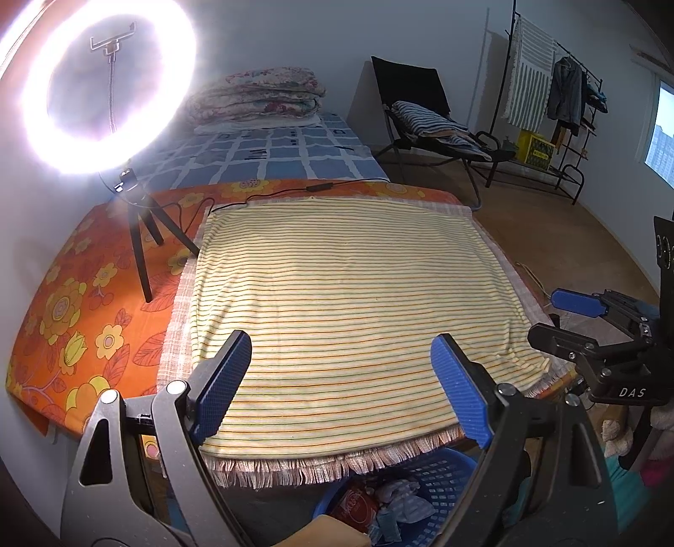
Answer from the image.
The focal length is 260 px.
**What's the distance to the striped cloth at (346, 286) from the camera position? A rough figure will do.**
Around 39 centimetres.

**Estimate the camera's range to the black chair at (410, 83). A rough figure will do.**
Around 138 centimetres.

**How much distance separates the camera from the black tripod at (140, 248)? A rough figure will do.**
Around 31 centimetres.

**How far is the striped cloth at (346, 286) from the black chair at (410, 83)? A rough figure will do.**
Around 168 centimetres.

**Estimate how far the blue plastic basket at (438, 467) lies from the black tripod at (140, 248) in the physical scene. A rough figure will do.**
Around 58 centimetres.

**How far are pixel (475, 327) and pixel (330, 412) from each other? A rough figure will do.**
Around 25 centimetres.

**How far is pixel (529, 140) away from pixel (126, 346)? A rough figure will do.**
Around 244 centimetres.

